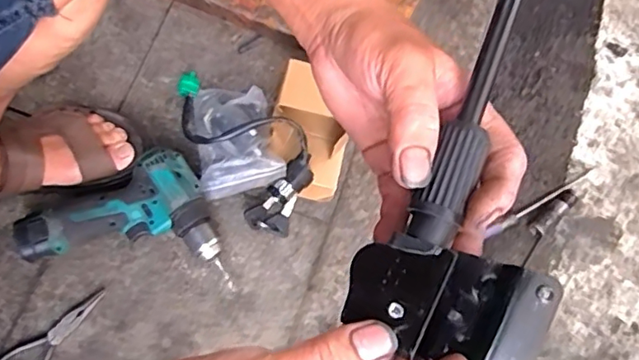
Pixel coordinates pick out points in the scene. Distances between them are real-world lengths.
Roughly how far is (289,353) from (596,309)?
61.9cm

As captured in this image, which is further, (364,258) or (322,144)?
(322,144)

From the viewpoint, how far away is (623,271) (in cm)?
76.0

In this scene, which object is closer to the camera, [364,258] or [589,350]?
[364,258]

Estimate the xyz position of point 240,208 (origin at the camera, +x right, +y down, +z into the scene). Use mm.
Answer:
(-98, 35, 688)

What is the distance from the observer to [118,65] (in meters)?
0.719

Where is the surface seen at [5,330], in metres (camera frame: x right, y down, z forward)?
(-0.353, 0.169, 0.620)

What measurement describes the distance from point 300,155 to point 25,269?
0.346 meters

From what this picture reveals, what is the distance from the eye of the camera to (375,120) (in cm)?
33.2

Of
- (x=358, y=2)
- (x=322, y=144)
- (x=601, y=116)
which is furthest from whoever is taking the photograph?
(x=601, y=116)

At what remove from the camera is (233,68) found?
0.738 meters

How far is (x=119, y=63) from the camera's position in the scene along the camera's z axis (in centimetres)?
72.0

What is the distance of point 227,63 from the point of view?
738mm

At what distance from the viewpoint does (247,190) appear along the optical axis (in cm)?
68.2

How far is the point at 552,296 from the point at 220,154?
47.8cm

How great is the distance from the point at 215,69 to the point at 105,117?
0.153 m

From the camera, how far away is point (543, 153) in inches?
31.69

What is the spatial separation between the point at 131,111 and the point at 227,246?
0.696ft

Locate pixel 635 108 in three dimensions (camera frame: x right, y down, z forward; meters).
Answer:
(0.450, -0.103, 0.830)

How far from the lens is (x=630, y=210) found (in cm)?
78.3

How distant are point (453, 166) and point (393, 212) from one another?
62mm

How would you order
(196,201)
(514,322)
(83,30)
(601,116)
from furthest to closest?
1. (601,116)
2. (196,201)
3. (83,30)
4. (514,322)

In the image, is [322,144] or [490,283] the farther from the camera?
[322,144]
